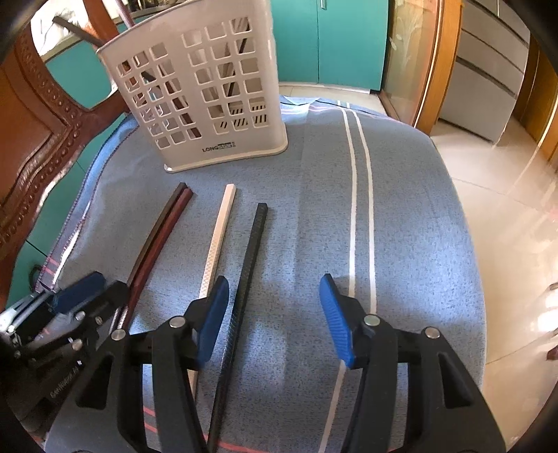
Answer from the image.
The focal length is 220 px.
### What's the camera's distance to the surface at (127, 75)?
4.3 in

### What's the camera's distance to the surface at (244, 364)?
4.0 in

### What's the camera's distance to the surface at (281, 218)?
6.1 in

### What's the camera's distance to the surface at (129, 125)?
8.9 in

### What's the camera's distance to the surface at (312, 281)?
5.0 in

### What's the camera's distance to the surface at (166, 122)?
6.2 in

